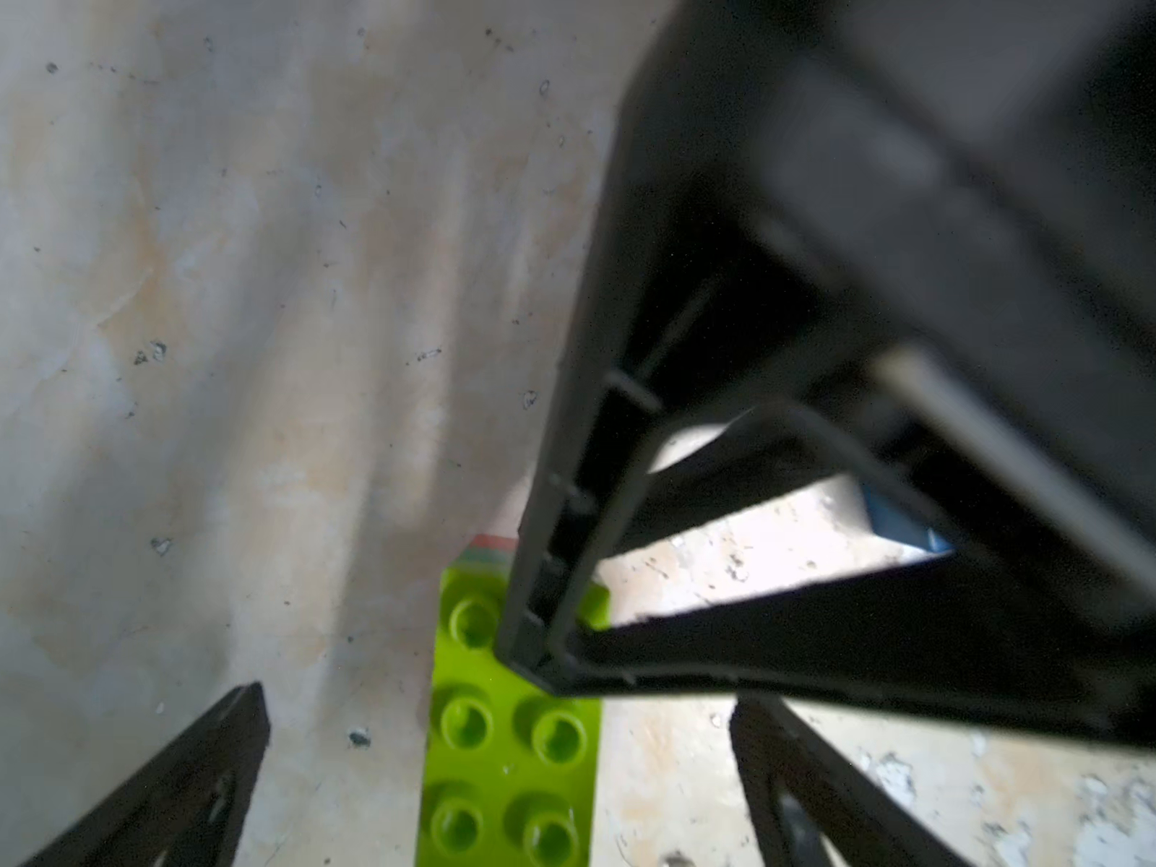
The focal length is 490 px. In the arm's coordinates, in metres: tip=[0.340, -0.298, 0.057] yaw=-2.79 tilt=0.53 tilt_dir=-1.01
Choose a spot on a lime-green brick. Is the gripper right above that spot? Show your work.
Lime-green brick: at (504, 787)
Spot straight below the gripper: (525, 632)
Offset right in the picture ≈ 0.000 m
Offset up in the picture ≈ -0.011 m
Picture right, in the arm's axes = (cos(yaw), sin(yaw)) = (cos(-2.79), sin(-2.79)) = (-0.939, -0.344)
Picture up, in the arm's axes = (-sin(yaw), cos(yaw)) = (0.344, -0.939)
Move = offset right × picture right + offset up × picture up = 0.000 × (-0.939, -0.344) + (-0.011) × (0.344, -0.939) = (-0.004, 0.010) m
Goal = tip + move = (0.340, -0.298) + (-0.004, 0.010) = (0.336, -0.288) m
Length of the move = √((-0.004)² + 0.010²) = 0.011 m
Lined up (within 0.02 m)? 0.011 < 0.02, so yes
